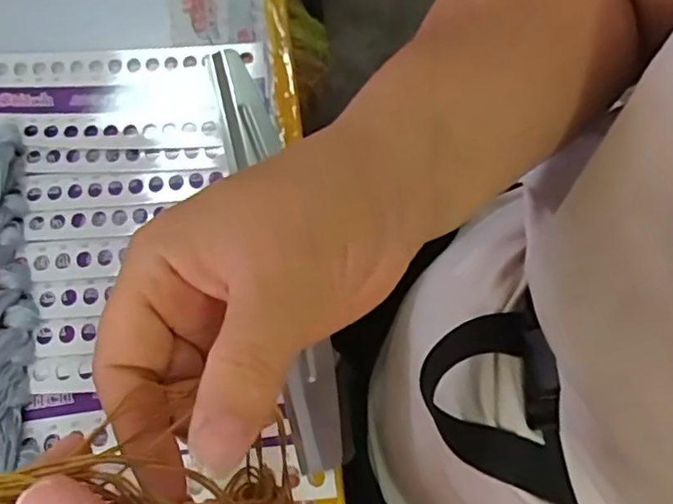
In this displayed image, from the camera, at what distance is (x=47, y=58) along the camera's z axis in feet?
1.453

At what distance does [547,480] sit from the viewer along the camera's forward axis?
31.1 centimetres

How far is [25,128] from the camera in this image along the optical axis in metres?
0.414

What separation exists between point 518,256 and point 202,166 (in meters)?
0.206

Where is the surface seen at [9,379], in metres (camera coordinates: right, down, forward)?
(-0.185, 0.072, 0.326)

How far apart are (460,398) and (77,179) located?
27.6 cm

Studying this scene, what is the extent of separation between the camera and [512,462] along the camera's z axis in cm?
31.5

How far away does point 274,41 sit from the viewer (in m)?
0.473

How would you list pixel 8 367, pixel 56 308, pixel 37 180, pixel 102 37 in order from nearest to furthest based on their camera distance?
pixel 8 367
pixel 56 308
pixel 37 180
pixel 102 37

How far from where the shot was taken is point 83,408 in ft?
1.125

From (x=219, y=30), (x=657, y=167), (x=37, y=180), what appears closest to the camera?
(x=657, y=167)

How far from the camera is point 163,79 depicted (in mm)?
451

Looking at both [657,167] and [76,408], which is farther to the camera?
[76,408]

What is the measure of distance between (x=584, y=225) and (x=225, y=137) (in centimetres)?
23.8

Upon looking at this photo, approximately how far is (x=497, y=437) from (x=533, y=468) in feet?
0.069

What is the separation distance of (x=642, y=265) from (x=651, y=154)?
0.129 ft

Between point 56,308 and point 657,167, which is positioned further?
point 56,308

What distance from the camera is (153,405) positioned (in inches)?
6.71

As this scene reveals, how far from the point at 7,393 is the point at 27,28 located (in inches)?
14.67

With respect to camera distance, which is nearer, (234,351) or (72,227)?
(234,351)

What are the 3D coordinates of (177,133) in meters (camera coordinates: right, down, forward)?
(-0.110, -0.080, 0.429)

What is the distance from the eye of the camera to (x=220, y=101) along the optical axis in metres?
0.444

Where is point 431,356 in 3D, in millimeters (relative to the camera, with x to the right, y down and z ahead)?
(46, 55, 330)
